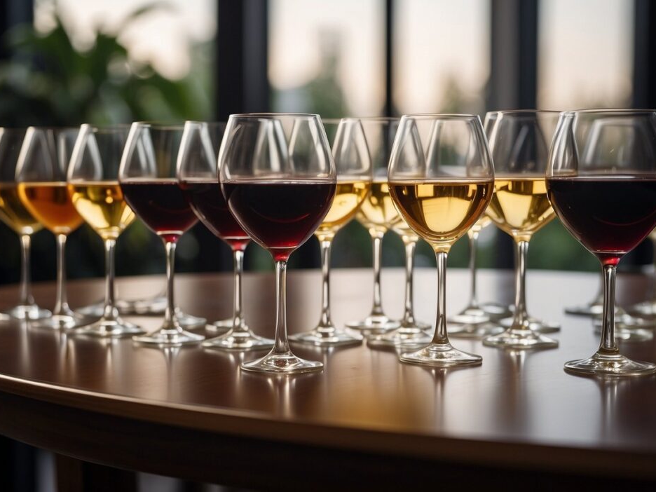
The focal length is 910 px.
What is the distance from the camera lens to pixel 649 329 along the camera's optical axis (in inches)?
54.4

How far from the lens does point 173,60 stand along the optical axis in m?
5.19

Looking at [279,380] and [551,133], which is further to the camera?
[551,133]

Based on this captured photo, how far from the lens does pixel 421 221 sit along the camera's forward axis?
1088 mm

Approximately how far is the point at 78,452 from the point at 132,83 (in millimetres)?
4051

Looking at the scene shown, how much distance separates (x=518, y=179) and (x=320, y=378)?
1.35 ft

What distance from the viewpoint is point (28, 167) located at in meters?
1.50

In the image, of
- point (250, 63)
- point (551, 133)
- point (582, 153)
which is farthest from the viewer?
point (250, 63)

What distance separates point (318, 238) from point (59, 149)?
50 centimetres

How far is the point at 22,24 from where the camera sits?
5.92m

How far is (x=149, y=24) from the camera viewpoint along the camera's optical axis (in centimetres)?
522

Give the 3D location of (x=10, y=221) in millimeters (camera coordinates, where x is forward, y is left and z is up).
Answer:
(1620, 564, 44)

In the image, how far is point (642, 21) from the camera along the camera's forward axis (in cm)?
421

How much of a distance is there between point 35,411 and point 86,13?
495 centimetres

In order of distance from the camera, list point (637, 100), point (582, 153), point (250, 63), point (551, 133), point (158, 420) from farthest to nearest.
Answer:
point (250, 63), point (637, 100), point (551, 133), point (582, 153), point (158, 420)

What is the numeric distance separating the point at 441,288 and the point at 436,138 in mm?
188

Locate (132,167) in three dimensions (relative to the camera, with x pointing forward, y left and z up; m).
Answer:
(1.32, 0.28, 0.11)

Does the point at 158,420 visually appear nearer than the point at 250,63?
Yes

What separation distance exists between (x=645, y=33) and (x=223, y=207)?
11.5 feet

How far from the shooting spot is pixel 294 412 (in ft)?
2.72

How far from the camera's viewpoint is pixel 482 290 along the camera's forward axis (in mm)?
1874

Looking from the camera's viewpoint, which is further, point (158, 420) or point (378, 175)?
point (378, 175)

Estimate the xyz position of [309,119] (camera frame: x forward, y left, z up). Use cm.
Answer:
(105, 2, 15)
